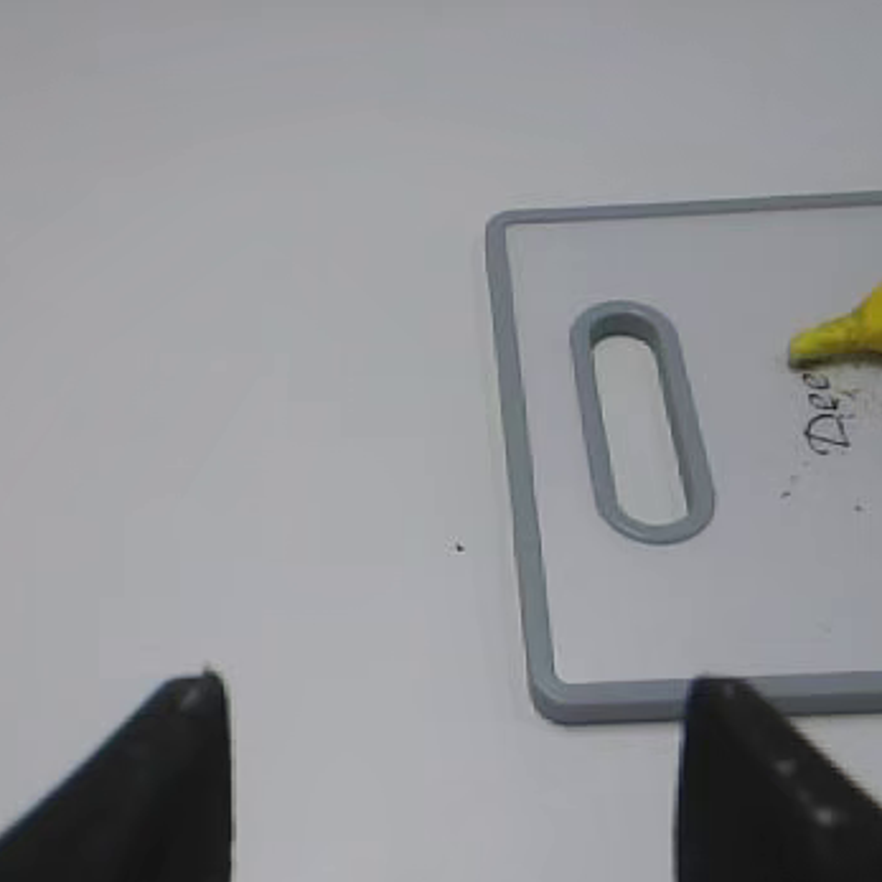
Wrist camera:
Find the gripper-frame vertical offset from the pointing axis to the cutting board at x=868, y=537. 9.8 centimetres down
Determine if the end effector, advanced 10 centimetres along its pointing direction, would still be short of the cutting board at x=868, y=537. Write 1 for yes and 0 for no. 1
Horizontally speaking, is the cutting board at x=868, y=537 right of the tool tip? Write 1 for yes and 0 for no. 1
